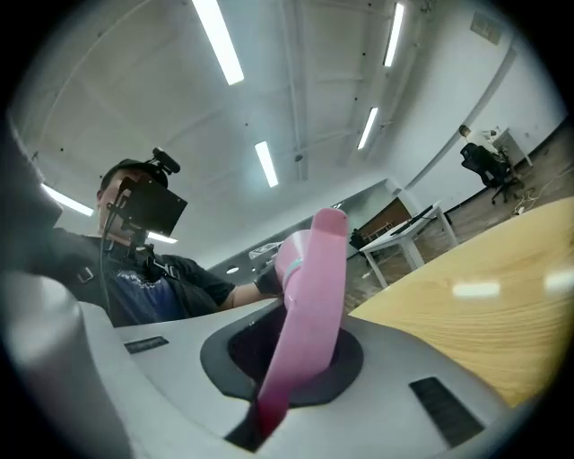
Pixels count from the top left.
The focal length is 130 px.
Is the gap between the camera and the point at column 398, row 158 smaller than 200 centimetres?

no

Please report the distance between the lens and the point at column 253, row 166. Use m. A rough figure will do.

Depth: 3.56 metres.

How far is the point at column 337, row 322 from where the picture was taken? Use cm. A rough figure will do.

6 centimetres or so.

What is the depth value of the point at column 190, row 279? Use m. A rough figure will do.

Maybe 0.32 metres.

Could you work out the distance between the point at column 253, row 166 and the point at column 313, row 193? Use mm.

Roughly 2513 millimetres in a straight line.

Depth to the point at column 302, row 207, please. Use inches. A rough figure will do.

It's about 197 inches away.

